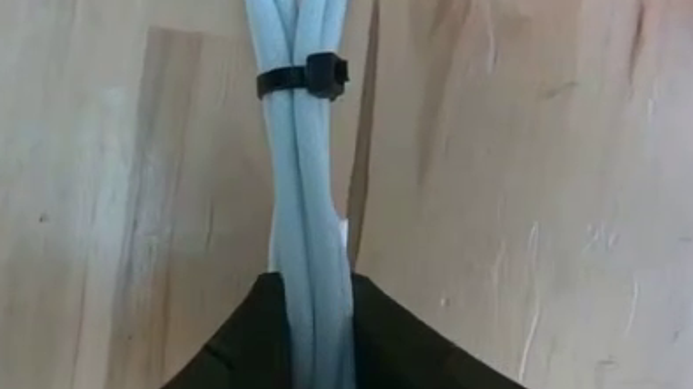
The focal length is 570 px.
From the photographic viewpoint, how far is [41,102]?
10.3 cm

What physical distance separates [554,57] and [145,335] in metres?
0.10

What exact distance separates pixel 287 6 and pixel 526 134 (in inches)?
2.19

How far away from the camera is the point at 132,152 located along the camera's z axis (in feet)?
0.35

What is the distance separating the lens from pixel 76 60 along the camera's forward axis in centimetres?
10.5

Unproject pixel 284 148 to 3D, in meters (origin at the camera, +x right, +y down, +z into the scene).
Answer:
(-0.010, -0.007, 0.093)

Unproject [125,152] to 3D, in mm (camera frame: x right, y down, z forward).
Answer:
(-43, -8, 106)

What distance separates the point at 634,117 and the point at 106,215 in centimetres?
10.9

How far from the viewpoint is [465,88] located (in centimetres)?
12.0

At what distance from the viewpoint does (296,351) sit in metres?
0.09

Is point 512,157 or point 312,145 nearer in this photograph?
point 312,145

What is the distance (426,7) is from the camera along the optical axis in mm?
118

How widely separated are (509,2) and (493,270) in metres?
0.05

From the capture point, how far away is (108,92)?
0.347 feet

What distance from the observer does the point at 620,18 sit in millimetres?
126

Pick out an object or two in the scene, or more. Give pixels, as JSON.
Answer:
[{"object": "black zip tie", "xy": [306, 76]}]
